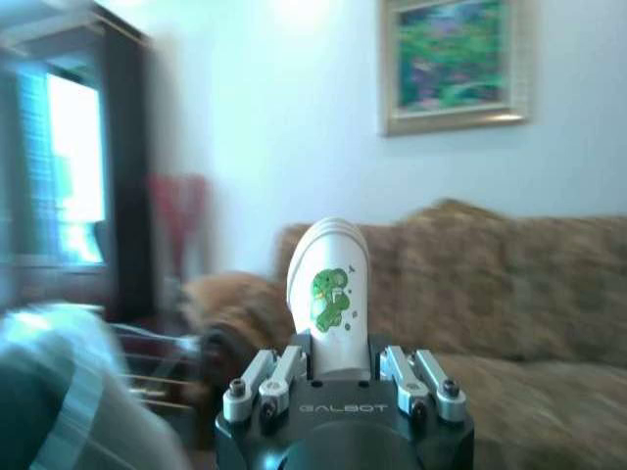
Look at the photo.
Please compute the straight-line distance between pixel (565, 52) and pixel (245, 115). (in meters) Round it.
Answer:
~1.92 meters
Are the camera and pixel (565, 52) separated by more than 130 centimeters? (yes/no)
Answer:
yes
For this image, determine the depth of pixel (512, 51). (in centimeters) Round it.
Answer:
~174 centimeters
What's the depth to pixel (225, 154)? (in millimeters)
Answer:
~2314 millimeters
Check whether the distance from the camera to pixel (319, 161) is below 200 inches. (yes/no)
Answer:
yes
